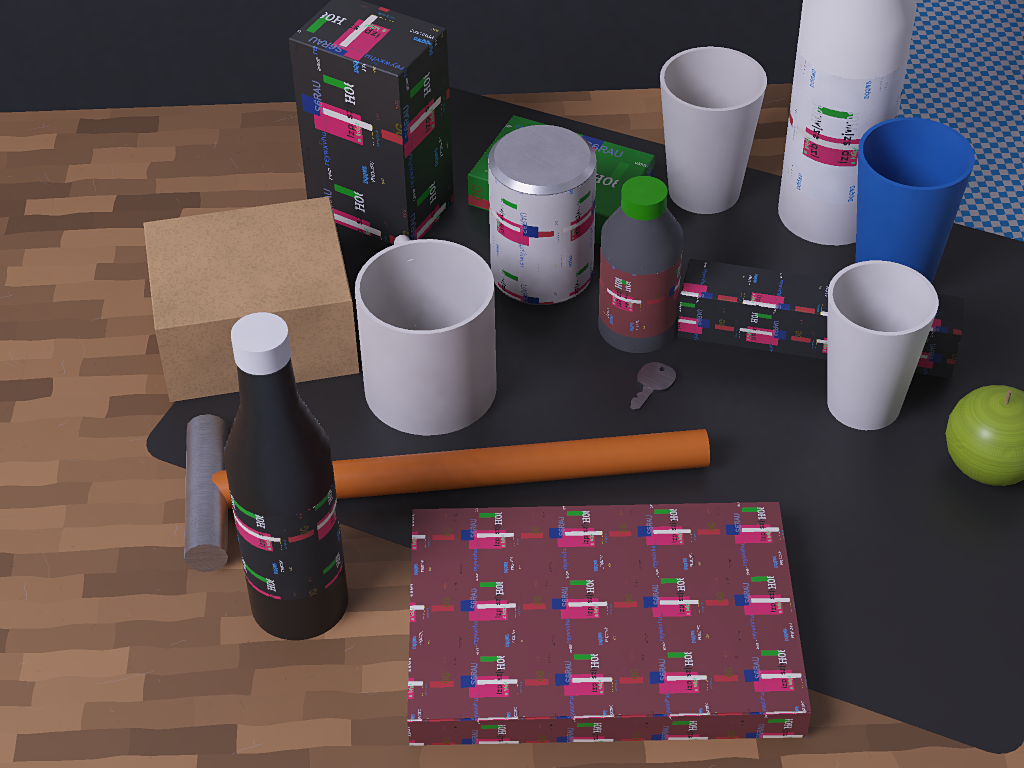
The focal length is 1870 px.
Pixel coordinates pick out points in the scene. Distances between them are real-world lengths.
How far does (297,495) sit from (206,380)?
9.73 inches

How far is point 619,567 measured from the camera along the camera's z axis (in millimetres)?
1134

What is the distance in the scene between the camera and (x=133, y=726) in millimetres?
1088

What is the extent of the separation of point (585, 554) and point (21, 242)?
51.9 centimetres

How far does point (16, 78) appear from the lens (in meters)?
1.678

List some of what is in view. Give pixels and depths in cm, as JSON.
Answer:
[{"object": "cup", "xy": [709, 133], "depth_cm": 133.2}, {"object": "mug", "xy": [432, 362], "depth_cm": 119.6}]

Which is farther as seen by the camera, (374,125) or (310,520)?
(374,125)

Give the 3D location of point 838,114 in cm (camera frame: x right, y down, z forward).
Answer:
(22.5, -18.6, 128.8)

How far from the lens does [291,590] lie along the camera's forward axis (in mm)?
1094

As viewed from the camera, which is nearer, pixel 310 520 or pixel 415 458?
pixel 310 520

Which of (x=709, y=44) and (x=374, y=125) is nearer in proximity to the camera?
(x=374, y=125)

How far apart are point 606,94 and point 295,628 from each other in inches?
22.65

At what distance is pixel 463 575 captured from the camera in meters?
1.131

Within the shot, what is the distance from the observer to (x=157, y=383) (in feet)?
4.205

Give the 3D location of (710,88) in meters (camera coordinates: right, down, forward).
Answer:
(0.147, -0.219, 1.387)

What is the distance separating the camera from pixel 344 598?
3.728ft

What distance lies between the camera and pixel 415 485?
119.4 centimetres

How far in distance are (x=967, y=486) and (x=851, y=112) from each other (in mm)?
271
